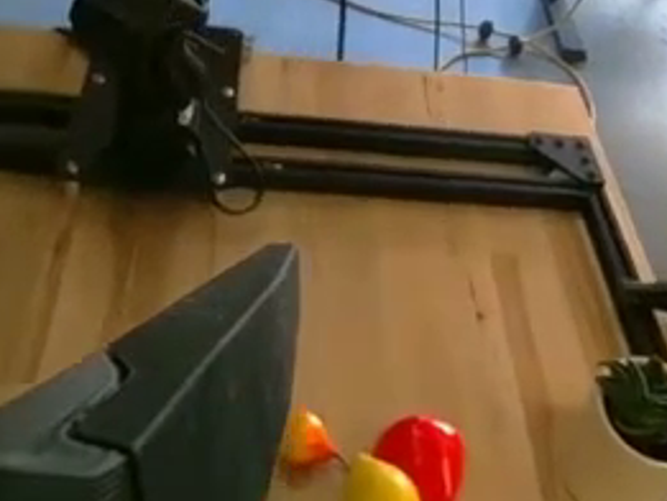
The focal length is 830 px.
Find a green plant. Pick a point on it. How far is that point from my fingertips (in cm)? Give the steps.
Where the fingertips would meet: pixel (504, 269), depth ≈ 10.9 cm
Green plant: pixel (655, 407), depth ≈ 48.4 cm
Ahead = object depth - fingertip depth = 48.4 - 10.9 = 37.5 cm
Right of the fingertips ≈ 12.5 cm
Down from the fingertips ≈ 14.5 cm
Distance = √(ahead² + right² + down²) = √(37.5² + 12.5² + 14.5²) = 42.1 cm
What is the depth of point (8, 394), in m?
0.49
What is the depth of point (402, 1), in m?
2.60
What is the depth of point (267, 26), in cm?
234.2
